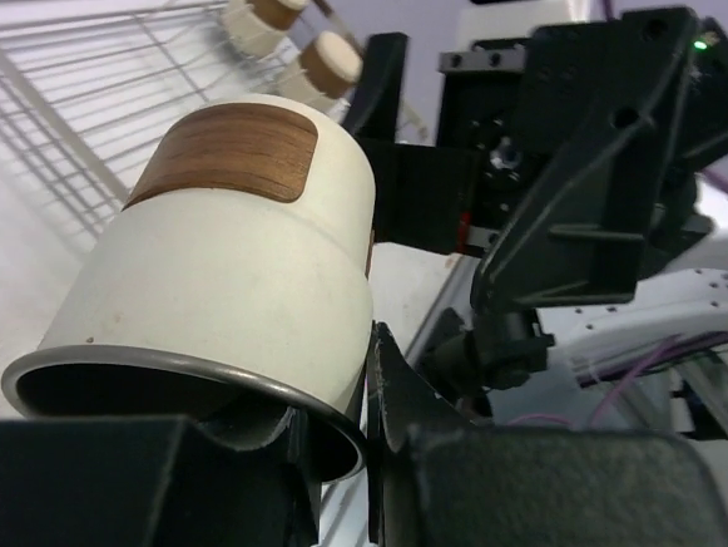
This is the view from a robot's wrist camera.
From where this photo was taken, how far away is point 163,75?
511 millimetres

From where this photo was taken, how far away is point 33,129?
394 millimetres

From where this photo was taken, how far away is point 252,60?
617 millimetres

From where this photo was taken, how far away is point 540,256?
147 millimetres

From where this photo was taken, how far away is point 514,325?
481 millimetres

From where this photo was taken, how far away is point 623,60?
161 millimetres

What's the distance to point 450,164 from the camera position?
221 millimetres

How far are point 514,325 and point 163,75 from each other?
443 millimetres

